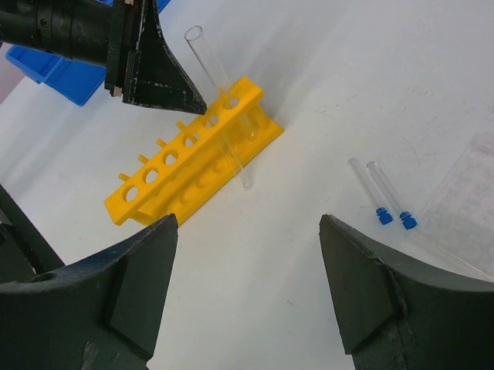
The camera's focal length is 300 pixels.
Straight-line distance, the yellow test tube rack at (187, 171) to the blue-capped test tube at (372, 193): 24 cm.
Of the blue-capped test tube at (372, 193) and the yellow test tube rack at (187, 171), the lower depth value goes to the blue-capped test tube.
